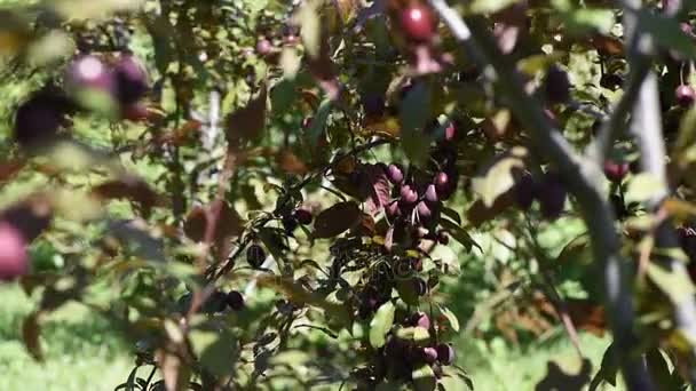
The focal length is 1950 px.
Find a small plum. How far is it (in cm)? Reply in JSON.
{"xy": [129, 79], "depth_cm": 124.8}
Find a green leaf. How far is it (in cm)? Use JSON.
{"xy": [416, 121], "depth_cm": 128.9}
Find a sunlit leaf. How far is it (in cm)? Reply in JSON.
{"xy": [381, 325], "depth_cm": 193.1}
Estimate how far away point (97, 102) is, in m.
1.173
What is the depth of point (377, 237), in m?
1.958
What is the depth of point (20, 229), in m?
1.164
